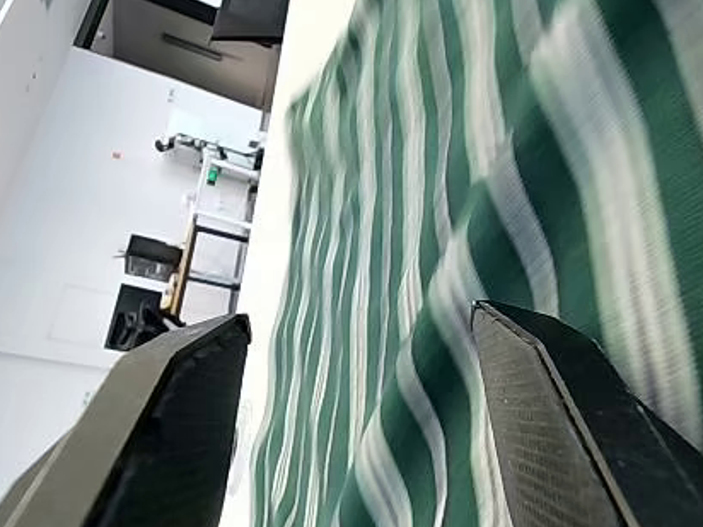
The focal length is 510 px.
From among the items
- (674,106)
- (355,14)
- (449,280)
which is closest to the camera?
(674,106)

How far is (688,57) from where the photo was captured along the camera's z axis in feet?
0.278

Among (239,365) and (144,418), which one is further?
(239,365)

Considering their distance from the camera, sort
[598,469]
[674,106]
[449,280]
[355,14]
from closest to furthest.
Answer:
[598,469], [674,106], [449,280], [355,14]

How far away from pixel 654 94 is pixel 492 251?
0.136ft

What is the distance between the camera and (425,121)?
0.189 metres

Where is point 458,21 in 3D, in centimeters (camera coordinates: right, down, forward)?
(3.5, -7.9, 17.6)

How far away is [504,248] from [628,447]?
2.45 inches

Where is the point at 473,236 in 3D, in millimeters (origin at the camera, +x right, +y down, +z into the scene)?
(28, -6, 122)

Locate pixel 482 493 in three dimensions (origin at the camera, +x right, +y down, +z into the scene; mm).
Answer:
(29, 51, 111)

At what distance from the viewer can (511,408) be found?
0.079 m

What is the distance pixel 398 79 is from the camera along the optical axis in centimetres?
22.2

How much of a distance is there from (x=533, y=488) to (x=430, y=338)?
0.207 feet

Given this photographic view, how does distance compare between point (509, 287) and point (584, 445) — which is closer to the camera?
point (584, 445)

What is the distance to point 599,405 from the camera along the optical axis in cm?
6.3

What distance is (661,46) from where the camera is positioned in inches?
3.49

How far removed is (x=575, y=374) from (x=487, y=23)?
0.119m

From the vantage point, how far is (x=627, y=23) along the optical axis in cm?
9.4

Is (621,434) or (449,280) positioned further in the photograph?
(449,280)

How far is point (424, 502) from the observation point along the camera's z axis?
12.9cm

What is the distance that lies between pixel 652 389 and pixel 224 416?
0.068 m

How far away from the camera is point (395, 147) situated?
214mm

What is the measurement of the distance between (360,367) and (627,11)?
0.472 feet
